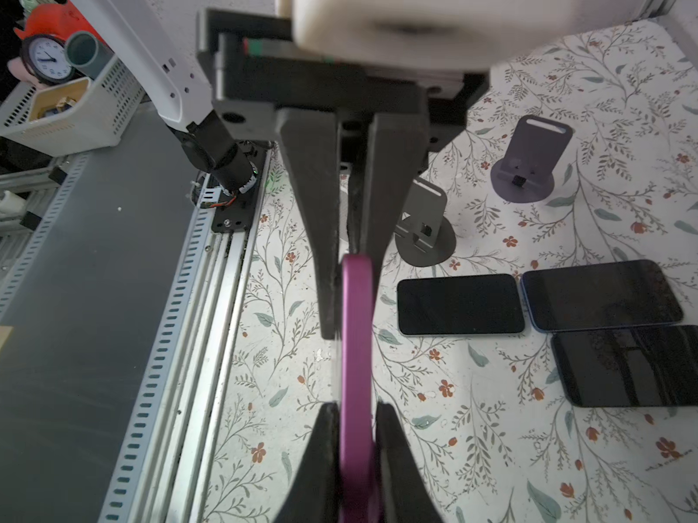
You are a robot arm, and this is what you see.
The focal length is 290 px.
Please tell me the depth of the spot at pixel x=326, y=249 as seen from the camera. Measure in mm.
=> Estimated at 105 millimeters.
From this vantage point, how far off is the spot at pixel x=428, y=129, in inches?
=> The spot at pixel x=428, y=129 sits about 4 inches away.
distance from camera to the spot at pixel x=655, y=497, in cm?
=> Looks like 26 centimeters.
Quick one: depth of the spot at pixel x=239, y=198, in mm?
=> Its depth is about 511 millimeters.
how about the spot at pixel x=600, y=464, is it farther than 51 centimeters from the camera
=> Nope
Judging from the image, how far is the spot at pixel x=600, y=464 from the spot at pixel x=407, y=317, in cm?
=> roughly 22 centimeters
